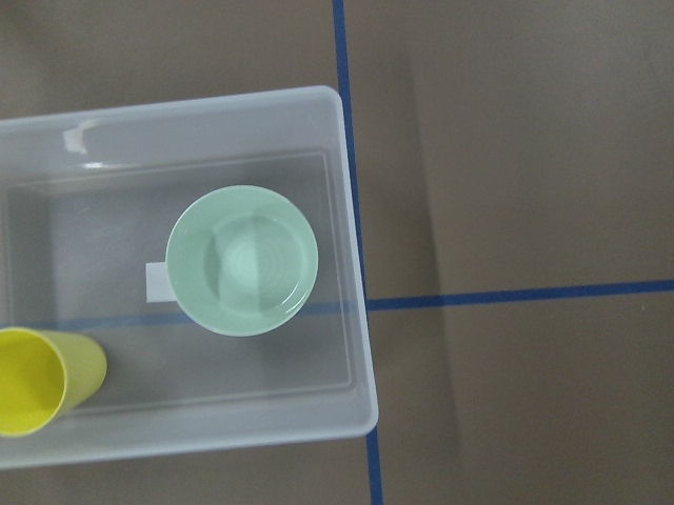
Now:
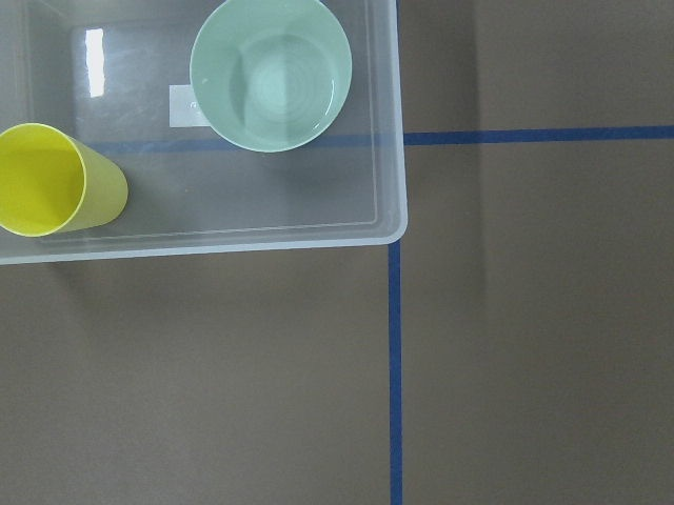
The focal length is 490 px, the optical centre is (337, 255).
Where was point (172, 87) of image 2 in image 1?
[148, 265]
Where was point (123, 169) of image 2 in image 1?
[102, 344]
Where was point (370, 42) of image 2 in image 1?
[334, 217]
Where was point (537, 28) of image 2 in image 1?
[485, 201]
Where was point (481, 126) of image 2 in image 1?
[441, 290]
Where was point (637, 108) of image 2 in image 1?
[581, 269]
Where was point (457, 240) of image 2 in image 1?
[427, 399]
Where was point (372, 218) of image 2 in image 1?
[346, 380]
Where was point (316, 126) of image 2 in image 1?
[286, 299]
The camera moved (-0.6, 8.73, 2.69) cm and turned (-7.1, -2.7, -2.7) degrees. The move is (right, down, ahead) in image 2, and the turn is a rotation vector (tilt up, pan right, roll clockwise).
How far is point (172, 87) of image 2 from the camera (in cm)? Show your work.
Match in image 1: (148, 265)
Lens distortion: small
With the camera's turn undone = (148, 265) rotated by (7.1, 2.7, 2.7) degrees = (174, 196)
Disparity in y = 196 - 87 = 109 px
Pixels from centre = 196 - 255 = -59 px
Depth = (focal length * move down - pixels from centre * move ahead) / disparity = (490 * 8.73 - (-59) * 2.69) / 109 = (4277.7 - (-158.71)) / 109 = 4436.41 / 109 = 40.7 cm
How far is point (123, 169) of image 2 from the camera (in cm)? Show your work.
Match in image 1: (102, 344)
Lens distortion: small
With the camera's turn undone = (102, 344) rotated by (7.1, 2.7, 2.7) degrees = (130, 271)
Disparity in y = 271 - 169 = 102 px
Pixels from centre = 271 - 255 = 16 px
Depth = (focal length * move down - pixels from centre * move ahead) / disparity = (490 * 8.73 - 16 * 2.69) / 102 = (4277.7 - 43.04) / 102 = 4234.66 / 102 = 41.5 cm
